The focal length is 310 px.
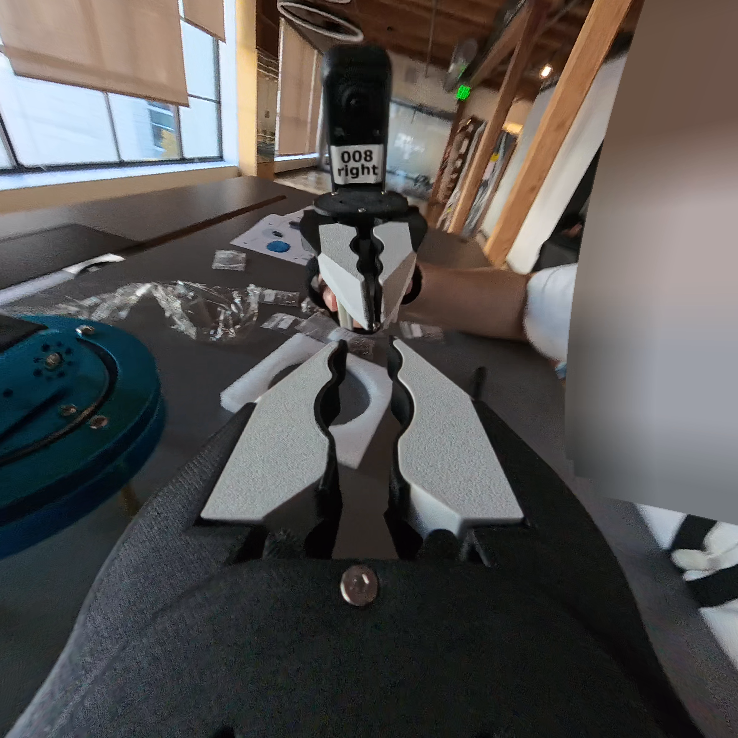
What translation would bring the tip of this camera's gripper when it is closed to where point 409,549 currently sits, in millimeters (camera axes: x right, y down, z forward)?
(25, 125, 38)

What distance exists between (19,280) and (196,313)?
17.2 centimetres

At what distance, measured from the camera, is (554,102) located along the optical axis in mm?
2172

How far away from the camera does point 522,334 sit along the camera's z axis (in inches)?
16.82

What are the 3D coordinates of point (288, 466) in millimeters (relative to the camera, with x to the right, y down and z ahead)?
(-20, 23, 75)

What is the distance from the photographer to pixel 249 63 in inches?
188.44

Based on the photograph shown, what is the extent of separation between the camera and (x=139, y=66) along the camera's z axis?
346.7 cm

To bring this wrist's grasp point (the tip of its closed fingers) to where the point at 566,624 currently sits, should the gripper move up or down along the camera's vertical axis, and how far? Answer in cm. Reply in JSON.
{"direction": "down", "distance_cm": 5.2}

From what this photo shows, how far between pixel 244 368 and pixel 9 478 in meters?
0.183

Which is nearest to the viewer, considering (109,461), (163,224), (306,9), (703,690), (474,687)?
(474,687)

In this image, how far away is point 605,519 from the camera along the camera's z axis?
242 millimetres

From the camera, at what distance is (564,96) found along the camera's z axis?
2.121 m

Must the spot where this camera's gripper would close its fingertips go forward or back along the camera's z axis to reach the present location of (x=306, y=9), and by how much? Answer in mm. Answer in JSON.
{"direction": "forward", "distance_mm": 3073}

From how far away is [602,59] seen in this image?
1990mm

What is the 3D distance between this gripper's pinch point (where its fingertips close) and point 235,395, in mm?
136

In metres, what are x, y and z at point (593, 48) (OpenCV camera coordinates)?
(1.432, -2.045, 1.974)

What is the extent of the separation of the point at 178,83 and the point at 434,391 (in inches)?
234.26

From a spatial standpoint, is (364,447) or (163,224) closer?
(364,447)

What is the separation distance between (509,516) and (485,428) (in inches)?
1.01

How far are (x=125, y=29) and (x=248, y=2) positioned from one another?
7.349 feet

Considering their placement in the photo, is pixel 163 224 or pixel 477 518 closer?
pixel 477 518

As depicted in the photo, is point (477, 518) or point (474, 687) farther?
point (477, 518)

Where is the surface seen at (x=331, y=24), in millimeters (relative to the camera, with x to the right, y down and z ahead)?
(-401, -3731, 3349)

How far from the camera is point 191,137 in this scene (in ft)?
15.685

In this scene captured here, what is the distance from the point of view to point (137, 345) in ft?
0.547

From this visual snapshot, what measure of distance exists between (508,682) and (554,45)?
7093 millimetres

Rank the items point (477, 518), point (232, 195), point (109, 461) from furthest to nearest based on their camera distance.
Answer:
point (232, 195), point (109, 461), point (477, 518)
